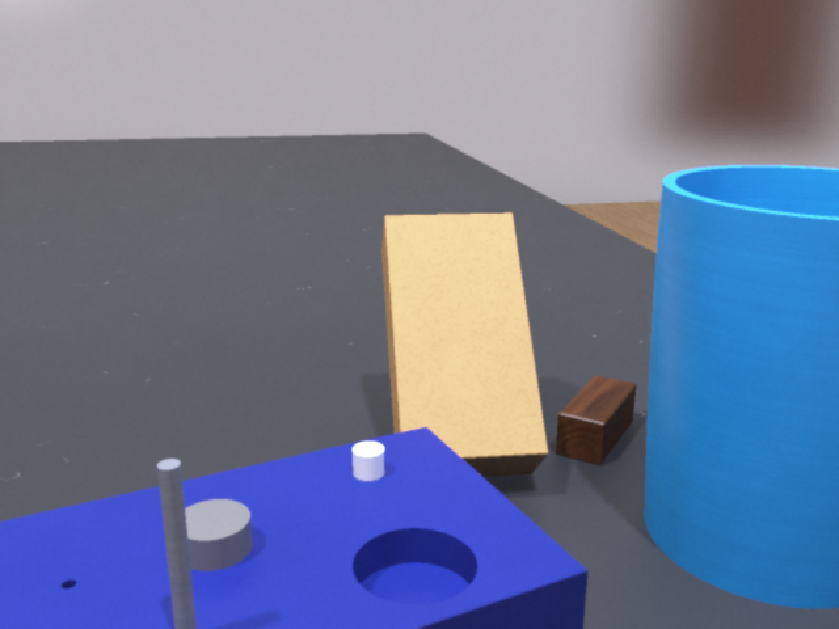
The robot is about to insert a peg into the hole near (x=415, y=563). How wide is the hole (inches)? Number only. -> 1.6
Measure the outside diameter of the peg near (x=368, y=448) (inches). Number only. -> 0.5
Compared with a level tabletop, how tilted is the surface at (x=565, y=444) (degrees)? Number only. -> 90
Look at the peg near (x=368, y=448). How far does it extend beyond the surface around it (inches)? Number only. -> 0.4
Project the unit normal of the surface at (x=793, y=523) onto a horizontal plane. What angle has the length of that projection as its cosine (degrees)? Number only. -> 4
